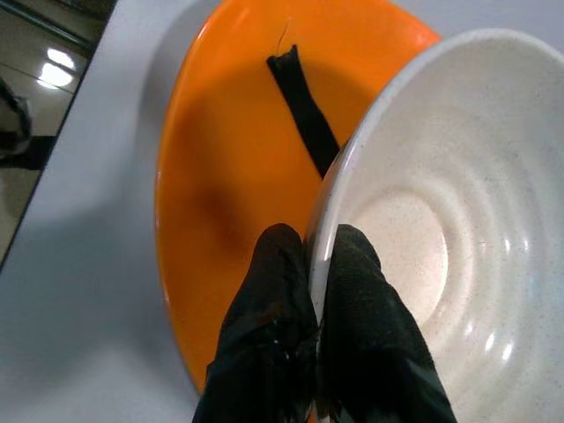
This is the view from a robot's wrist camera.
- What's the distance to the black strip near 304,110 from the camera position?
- 16.0 centimetres
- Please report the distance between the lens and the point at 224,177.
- 13.1 centimetres
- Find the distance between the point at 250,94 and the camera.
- 14.4 centimetres
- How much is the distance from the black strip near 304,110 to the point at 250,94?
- 2.8 centimetres
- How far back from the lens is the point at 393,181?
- 13.9 centimetres
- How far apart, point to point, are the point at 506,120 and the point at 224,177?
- 12.2 centimetres
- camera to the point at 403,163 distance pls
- 13.6 centimetres
